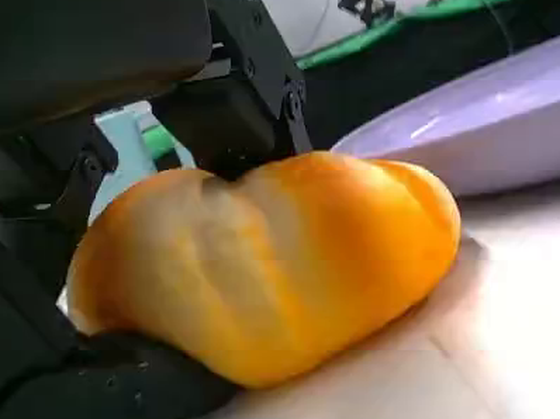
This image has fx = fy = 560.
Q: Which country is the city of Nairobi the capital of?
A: Nairobi is the capital of Kenya.
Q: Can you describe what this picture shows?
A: A black robotic gripper is around a golden-brown bread roll, or a toy one, above a pale surface, with a lilac dish beside it.
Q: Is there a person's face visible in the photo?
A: No, there isn't
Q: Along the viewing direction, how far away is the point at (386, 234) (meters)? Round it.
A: 0.12 m
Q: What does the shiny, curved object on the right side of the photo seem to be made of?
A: Smooth plastic, apparently
